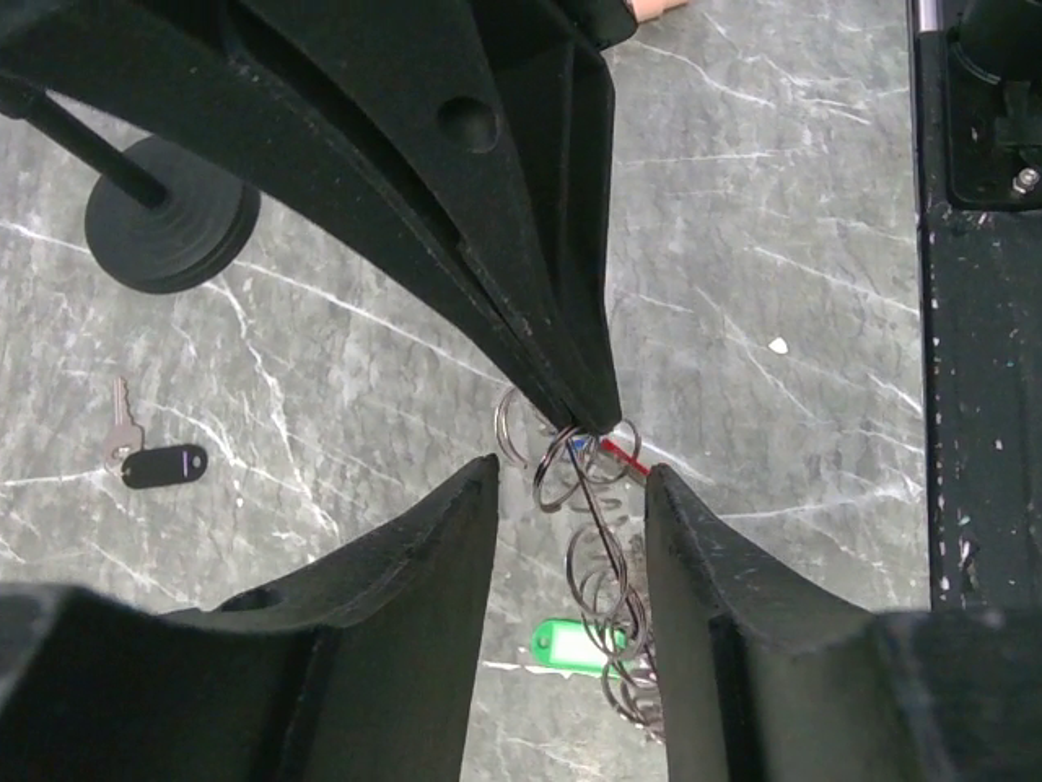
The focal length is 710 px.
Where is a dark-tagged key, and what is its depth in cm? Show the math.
Location: (171, 465)
Edge pixels: (121, 473), (208, 460)
Span in the image = √((208 - 121)² + (473 - 460)²) = 88 px
Physical span ≈ 5.1 cm
Distance from the camera = focal length · physical span / span in the image = 710 · 5.1 / 88 = 41.1 cm
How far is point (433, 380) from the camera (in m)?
0.39
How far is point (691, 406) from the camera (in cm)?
36.9
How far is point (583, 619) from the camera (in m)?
0.34
